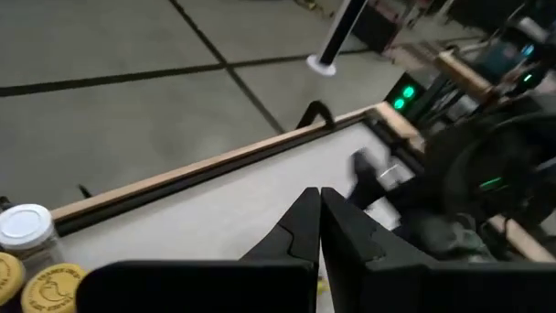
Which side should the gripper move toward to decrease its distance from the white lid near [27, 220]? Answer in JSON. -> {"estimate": "left"}
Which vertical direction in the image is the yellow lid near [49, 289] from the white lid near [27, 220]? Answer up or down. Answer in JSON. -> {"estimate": "down"}
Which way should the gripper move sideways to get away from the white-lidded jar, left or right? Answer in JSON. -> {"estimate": "right"}
